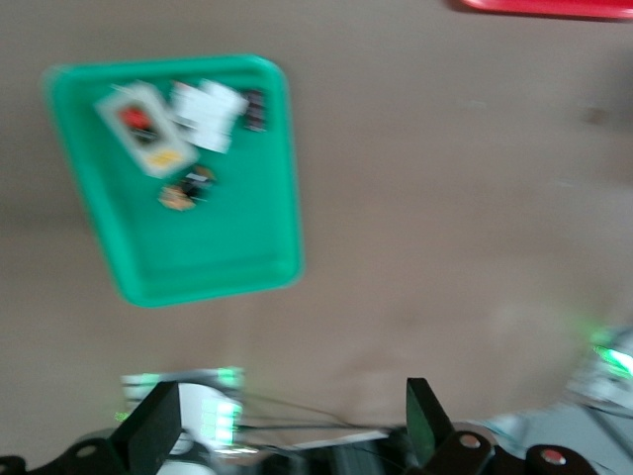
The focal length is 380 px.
**Question:** Looking at the picture, what's the actual width of the green tray seen at [233, 244], in centimetres?
**Answer:** 27.4 centimetres

**Question:** For this image, determine the depth of the green tray seen at [233, 244]. Give it in centimetres.
**Answer:** I'd say 58.1 centimetres.

